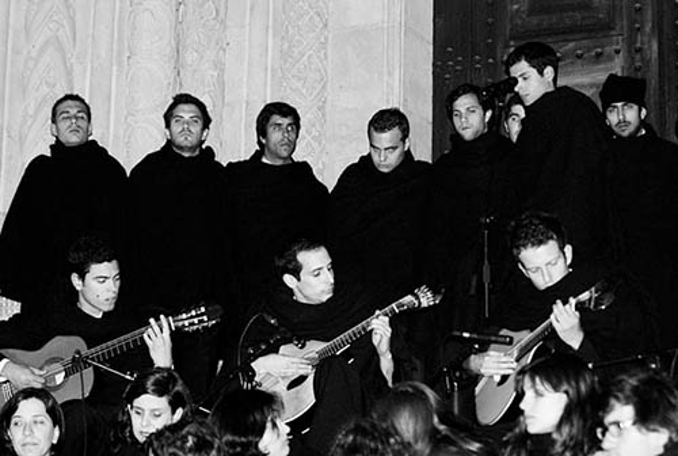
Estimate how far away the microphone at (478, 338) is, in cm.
630.1
